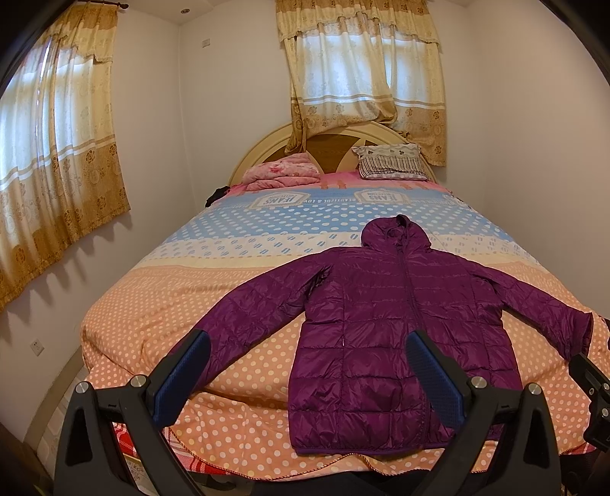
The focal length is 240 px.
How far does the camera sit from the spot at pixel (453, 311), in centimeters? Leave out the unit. 40.2
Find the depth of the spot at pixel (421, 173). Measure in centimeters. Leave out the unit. 159.7
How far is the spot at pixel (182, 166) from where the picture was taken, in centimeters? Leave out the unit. 200.0
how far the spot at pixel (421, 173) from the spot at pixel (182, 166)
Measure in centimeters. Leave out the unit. 221.6
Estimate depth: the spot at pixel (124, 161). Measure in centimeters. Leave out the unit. 126.1
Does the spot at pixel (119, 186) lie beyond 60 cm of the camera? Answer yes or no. yes
